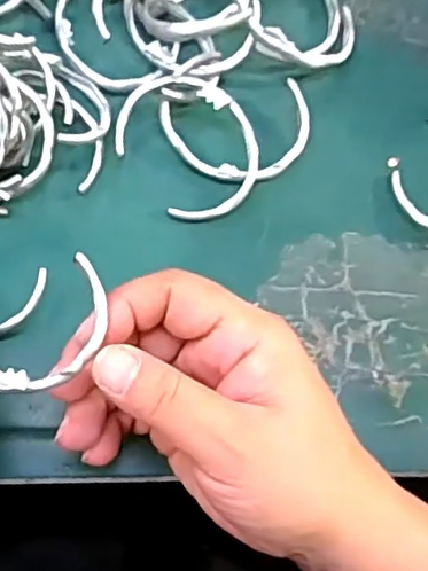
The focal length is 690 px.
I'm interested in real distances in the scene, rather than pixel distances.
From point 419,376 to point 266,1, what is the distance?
19.5cm

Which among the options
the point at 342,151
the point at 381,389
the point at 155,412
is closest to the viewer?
the point at 155,412

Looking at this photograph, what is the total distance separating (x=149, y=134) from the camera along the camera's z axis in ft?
1.065

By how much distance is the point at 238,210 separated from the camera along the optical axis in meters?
0.317

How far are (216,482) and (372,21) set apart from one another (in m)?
0.246

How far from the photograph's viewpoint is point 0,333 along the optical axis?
0.280 m

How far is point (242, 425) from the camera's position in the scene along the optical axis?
0.221 metres

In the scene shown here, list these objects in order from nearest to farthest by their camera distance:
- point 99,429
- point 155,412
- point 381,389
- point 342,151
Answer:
point 155,412 → point 99,429 → point 381,389 → point 342,151

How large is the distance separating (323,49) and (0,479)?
247 millimetres

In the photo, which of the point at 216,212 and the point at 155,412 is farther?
the point at 216,212

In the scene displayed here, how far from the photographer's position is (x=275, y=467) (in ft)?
0.727

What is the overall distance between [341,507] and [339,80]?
0.204m

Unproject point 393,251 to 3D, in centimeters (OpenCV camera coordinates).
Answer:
(7.7, -1.4, 32.3)

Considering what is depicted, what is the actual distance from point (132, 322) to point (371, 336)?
0.383 feet

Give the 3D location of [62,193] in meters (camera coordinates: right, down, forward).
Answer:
(-0.070, -0.042, 0.311)

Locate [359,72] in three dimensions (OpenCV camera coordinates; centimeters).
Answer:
(6.7, -10.0, 34.9)

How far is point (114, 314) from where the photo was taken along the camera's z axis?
237mm

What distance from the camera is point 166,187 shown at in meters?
0.318

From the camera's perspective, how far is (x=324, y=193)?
32.7cm

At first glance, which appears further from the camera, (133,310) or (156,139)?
(156,139)

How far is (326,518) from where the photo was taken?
23.2cm

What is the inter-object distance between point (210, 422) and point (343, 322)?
109mm
